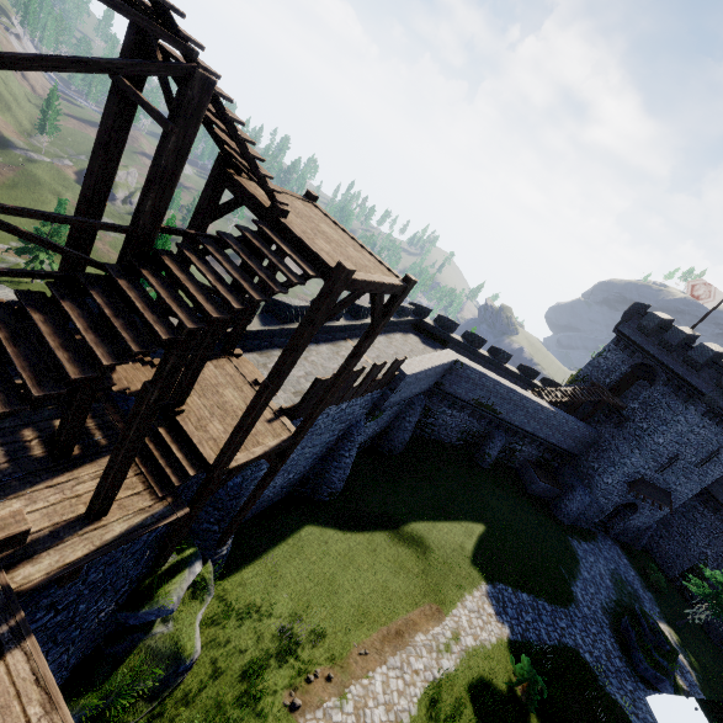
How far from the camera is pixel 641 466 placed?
3078 cm

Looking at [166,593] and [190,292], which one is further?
[166,593]

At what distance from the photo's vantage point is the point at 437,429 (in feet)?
102

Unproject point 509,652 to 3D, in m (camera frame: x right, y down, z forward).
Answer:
(6.98, 13.67, 18.70)

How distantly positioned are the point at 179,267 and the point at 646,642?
32379 millimetres

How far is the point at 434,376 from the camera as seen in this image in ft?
82.9

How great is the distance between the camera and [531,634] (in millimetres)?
20349

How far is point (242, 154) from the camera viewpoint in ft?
21.7

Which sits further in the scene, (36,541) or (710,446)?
(710,446)

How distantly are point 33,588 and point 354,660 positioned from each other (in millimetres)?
12144

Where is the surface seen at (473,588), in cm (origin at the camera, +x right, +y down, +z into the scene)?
(592, 1191, 2087)

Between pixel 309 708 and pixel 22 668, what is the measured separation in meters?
9.91

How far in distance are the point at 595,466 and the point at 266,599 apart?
28.6m

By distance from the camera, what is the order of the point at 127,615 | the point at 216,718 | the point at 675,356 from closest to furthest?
the point at 127,615, the point at 216,718, the point at 675,356

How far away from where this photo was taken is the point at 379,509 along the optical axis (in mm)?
23737

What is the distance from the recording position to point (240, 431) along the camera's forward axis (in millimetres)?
8877

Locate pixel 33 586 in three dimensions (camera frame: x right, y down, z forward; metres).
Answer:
(-5.46, 3.75, 6.80)

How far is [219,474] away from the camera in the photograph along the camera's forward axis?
967 centimetres

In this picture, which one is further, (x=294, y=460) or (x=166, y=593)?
(x=294, y=460)

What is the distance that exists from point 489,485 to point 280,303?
22.6 meters

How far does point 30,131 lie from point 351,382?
104 meters

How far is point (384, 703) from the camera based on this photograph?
13.9 metres

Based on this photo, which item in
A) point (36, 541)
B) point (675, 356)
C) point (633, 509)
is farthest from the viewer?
point (633, 509)
